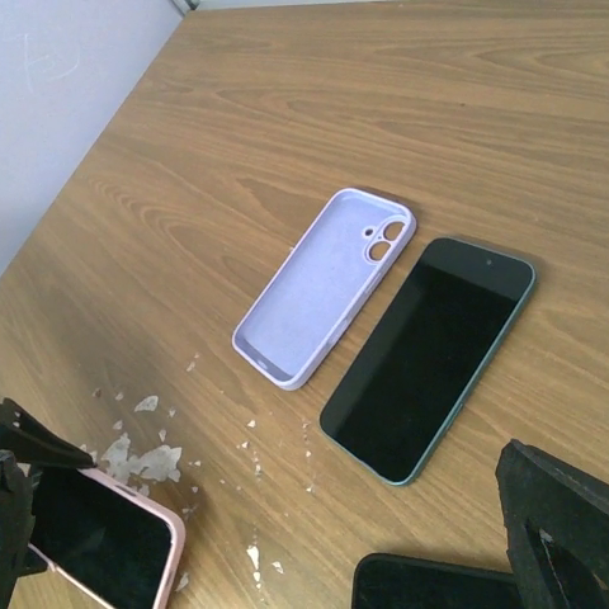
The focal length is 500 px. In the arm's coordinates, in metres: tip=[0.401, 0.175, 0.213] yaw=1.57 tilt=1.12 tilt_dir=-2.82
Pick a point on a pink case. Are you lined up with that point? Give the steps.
Pink case: pixel (176, 525)
Spot straight below the gripper: (490, 558)
Gap right in the image ≈ -0.186 m
Gap up in the image ≈ 0.028 m
Image right, in the arm's axes = (cos(yaw), sin(yaw)) = (cos(1.57), sin(1.57)) = (0.001, 1.000)
Image up, in the arm's axes = (-sin(yaw), cos(yaw)) = (-1.000, 0.001)
Move = gap right · image right + gap up · image up = -0.186 · (0.001, 1.000) + 0.028 · (-1.000, 0.001) = (-0.028, -0.186) m
Goal = tip + move = (0.401, 0.175) + (-0.028, -0.186) = (0.373, -0.011) m
Length of the move = √((-0.028)² + (-0.186)²) = 0.188 m
Lined up (within 0.02 m)? 0.188 ≥ 0.02, so no
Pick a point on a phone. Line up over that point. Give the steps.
Phone: pixel (402, 392)
Spot straight below the gripper: (490, 558)
Gap right in the image ≈ -0.026 m
Gap up in the image ≈ 0.088 m
Image right, in the arm's axes = (cos(yaw), sin(yaw)) = (cos(1.57), sin(1.57)) = (0.001, 1.000)
Image up, in the arm's axes = (-sin(yaw), cos(yaw)) = (-1.000, 0.001)
Move = gap right · image right + gap up · image up = -0.026 · (0.001, 1.000) + 0.088 · (-1.000, 0.001) = (-0.088, -0.026) m
Goal = tip + move = (0.401, 0.175) + (-0.088, -0.026) = (0.313, 0.149) m
Length of the move = √((-0.088)² + (-0.026)²) = 0.092 m
Lined up before moving (within 0.02 m)? 0.092 ≥ 0.02, so no
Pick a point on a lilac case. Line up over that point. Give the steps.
Lilac case: pixel (329, 273)
Spot straight below the gripper: (490, 558)
Gap right in the image ≈ -0.065 m
Gap up in the image ≈ 0.189 m
Image right, in the arm's axes = (cos(yaw), sin(yaw)) = (cos(1.57), sin(1.57)) = (0.001, 1.000)
Image up, in the arm's axes = (-sin(yaw), cos(yaw)) = (-1.000, 0.001)
Move = gap right · image right + gap up · image up = -0.065 · (0.001, 1.000) + 0.189 · (-1.000, 0.001) = (-0.189, -0.065) m
Goal = tip + move = (0.401, 0.175) + (-0.189, -0.065) = (0.212, 0.110) m
Length of the move = √((-0.189)² + (-0.065)²) = 0.200 m
Lined up before moving (within 0.02 m)? 0.200 ≥ 0.02, so no
